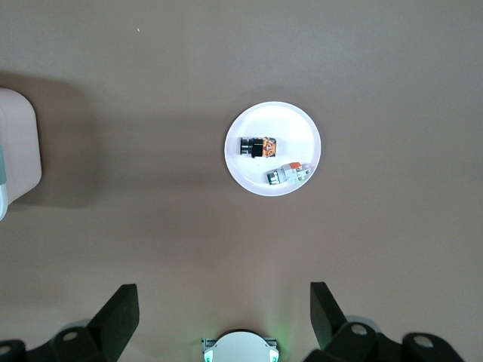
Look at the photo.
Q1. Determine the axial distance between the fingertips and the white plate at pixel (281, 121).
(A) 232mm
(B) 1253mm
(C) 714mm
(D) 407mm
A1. D

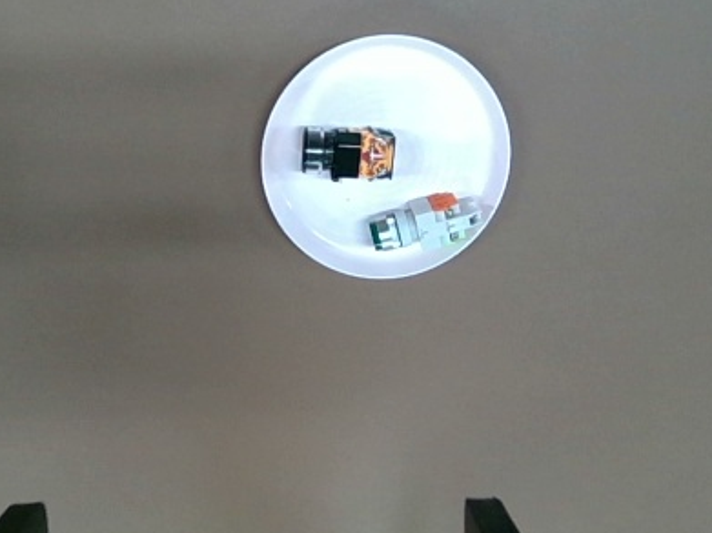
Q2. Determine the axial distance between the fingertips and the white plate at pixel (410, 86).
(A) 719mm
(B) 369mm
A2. B

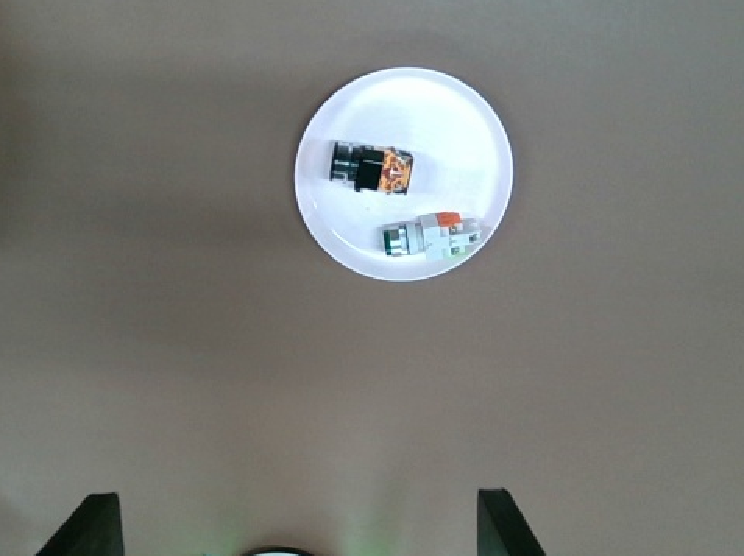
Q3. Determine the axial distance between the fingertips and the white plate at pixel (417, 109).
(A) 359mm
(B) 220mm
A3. A

